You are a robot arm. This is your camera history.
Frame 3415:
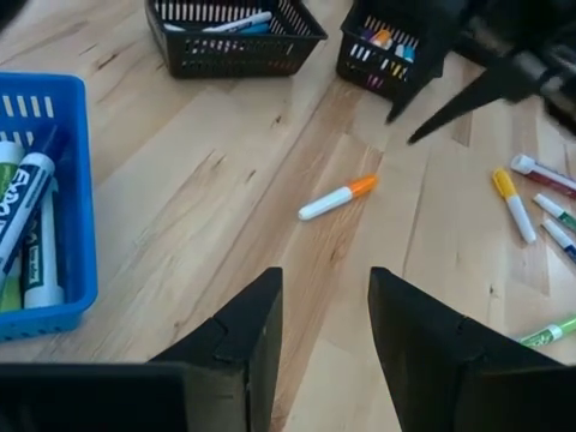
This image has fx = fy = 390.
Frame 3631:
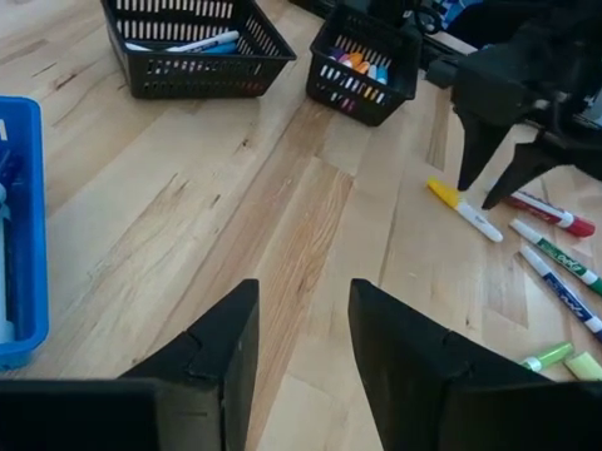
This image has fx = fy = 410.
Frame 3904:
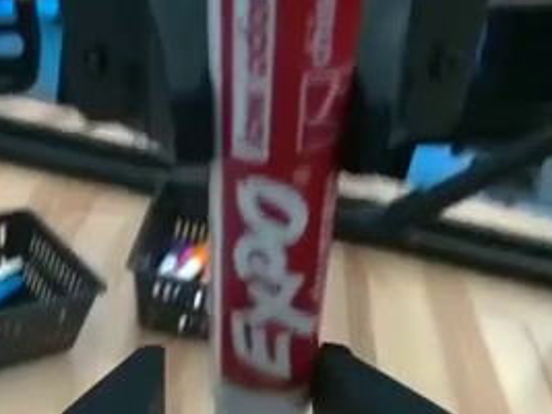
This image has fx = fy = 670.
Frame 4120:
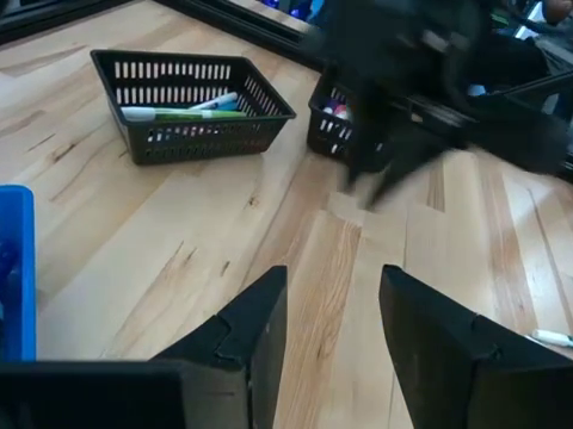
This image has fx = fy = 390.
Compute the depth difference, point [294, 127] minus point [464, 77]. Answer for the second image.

Estimated 9.8 centimeters.

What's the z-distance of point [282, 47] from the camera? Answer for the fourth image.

57.5 centimeters from the camera.

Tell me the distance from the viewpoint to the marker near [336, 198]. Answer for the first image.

30.7 centimeters.

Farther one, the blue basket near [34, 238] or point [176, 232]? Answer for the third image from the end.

It's point [176, 232].

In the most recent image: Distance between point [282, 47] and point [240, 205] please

My estimate is 34.2 centimeters.

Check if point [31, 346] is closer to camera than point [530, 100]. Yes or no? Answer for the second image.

yes

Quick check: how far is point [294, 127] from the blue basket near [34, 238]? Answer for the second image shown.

Looks like 26.9 centimeters.

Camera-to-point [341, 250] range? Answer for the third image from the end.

Looks like 32.0 centimeters.

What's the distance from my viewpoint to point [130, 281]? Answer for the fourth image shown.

I'd say 25.7 centimeters.

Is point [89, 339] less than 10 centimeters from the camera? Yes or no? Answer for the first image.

no

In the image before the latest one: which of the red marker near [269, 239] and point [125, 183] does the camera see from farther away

Point [125, 183] is farther.

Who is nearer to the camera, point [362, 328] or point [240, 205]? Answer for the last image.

That's point [362, 328].

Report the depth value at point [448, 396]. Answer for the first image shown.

Roughly 6.4 centimeters from the viewpoint.

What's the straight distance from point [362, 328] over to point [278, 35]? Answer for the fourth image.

The distance is about 47.9 centimeters.

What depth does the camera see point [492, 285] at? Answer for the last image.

Close to 35.5 centimeters.

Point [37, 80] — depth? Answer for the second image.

The depth is 31.0 centimeters.

